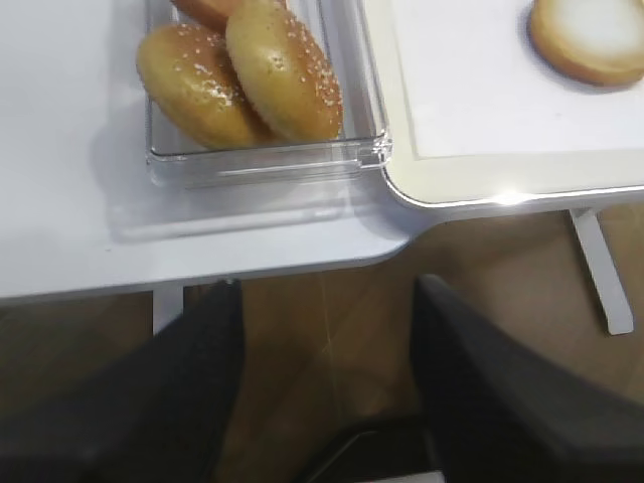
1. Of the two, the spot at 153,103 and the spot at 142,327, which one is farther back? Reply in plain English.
It would be the spot at 142,327.
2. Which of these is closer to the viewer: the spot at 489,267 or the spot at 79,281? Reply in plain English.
Should be the spot at 79,281.
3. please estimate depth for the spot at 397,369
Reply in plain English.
107 cm or so.
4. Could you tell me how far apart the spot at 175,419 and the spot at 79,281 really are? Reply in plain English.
Straight line: 24 cm.
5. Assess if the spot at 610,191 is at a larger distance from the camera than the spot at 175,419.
Yes.
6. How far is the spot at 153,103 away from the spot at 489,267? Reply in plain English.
They're about 105 cm apart.
